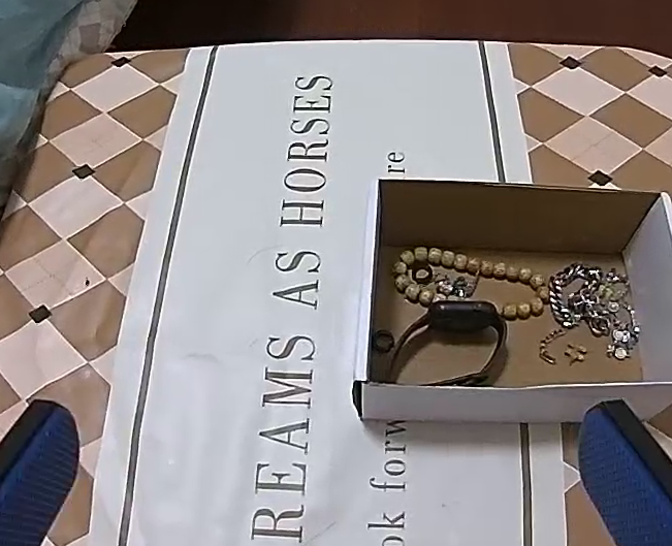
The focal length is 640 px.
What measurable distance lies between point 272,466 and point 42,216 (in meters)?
0.246

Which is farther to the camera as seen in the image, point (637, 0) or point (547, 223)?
point (637, 0)

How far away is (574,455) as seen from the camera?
0.335 meters

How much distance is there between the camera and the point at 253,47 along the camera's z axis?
1.637ft

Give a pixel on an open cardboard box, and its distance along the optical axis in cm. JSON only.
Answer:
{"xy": [528, 405], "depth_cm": 30.8}

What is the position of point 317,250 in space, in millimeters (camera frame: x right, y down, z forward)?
(-12, -14, 406)

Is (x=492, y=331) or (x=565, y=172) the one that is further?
(x=565, y=172)

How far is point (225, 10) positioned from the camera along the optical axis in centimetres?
118.8

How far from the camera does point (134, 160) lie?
1.470 ft

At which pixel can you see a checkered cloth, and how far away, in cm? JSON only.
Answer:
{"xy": [73, 245], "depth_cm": 41.4}

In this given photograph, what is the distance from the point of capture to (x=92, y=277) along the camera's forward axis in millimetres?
401

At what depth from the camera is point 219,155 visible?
446 mm

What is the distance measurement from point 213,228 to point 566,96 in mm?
289

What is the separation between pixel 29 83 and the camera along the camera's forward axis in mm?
461

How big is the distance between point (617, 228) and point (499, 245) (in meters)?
0.077

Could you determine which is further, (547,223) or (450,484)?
(547,223)

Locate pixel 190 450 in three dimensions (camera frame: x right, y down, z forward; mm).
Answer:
(-82, 102, 346)

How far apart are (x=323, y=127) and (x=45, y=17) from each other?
0.259 m

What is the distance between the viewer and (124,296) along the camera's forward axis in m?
0.394

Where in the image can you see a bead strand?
[476,265]
